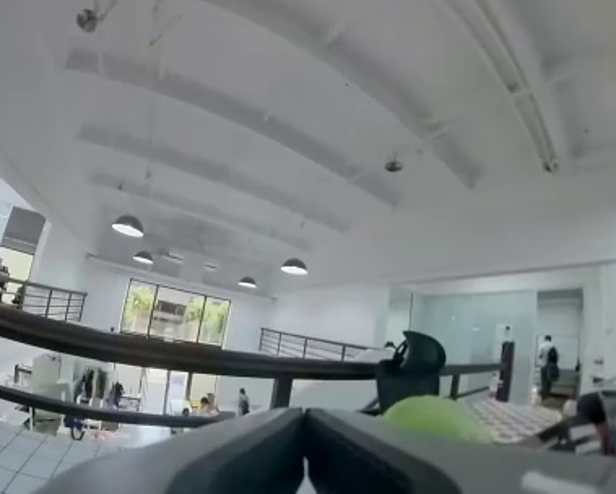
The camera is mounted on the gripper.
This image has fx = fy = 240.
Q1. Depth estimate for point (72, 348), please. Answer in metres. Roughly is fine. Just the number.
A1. 0.4

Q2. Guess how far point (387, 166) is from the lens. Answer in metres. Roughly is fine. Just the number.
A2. 2.4

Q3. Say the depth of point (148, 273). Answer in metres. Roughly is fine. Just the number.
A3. 5.0

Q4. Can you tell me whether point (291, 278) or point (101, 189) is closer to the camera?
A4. point (101, 189)

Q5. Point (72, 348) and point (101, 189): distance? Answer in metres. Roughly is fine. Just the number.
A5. 5.2

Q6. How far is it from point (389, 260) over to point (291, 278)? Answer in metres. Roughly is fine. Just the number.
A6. 2.6

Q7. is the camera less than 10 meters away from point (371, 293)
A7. yep

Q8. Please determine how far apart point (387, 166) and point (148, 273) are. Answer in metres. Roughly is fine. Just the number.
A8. 5.4

